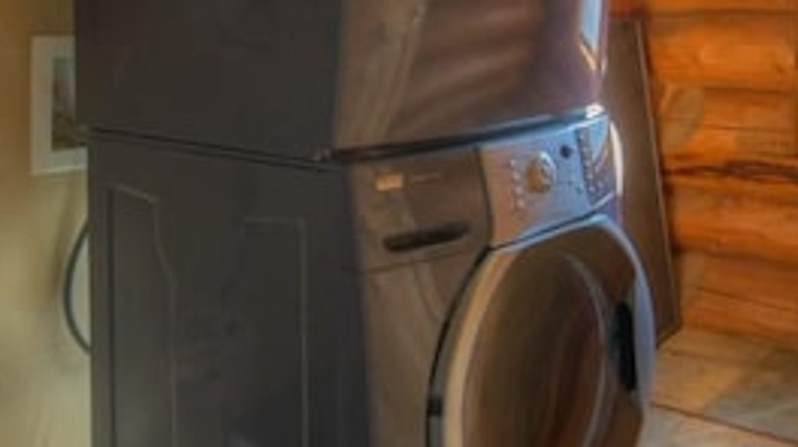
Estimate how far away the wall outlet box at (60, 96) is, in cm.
156.1
